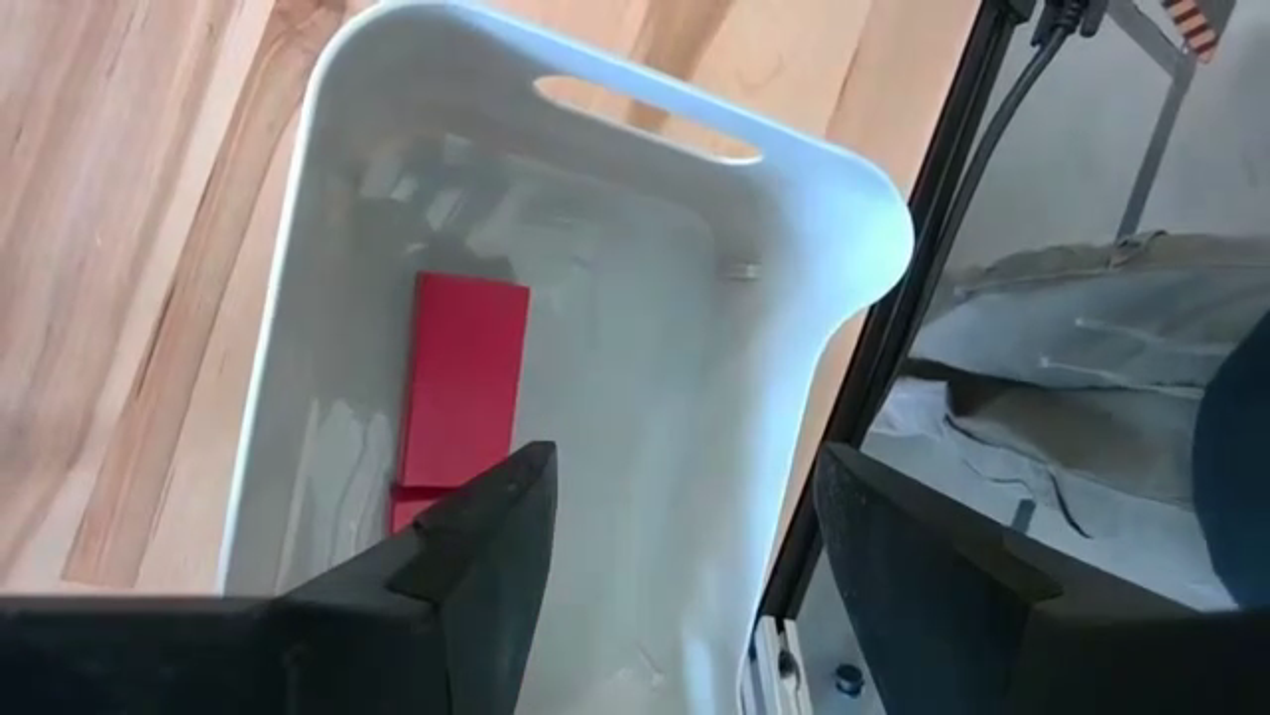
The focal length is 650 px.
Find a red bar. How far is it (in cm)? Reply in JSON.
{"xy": [465, 374], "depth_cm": 18.7}
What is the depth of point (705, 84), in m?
0.224
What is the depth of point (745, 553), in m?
0.214
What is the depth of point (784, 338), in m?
0.206
